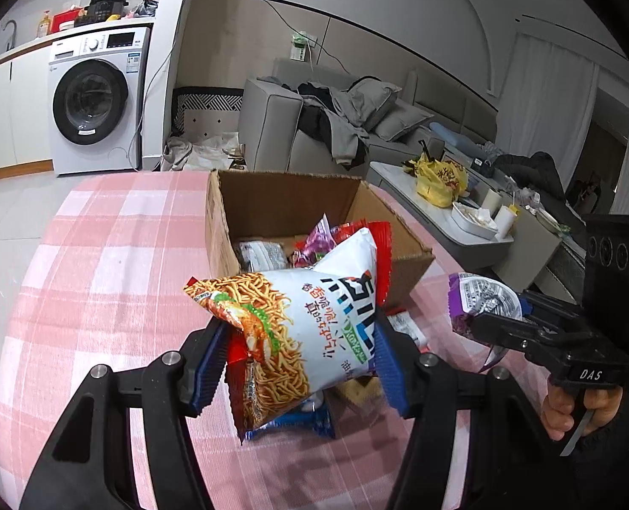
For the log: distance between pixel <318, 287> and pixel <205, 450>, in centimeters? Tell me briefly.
Best guess: 20.8 cm.

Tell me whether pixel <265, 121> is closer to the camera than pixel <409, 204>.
No.

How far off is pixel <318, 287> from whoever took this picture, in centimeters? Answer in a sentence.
It's 11.2 cm away.

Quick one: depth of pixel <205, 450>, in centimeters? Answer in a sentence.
I'd estimate 17.7 cm.

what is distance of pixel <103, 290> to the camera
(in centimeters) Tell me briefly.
Around 26.9 cm.

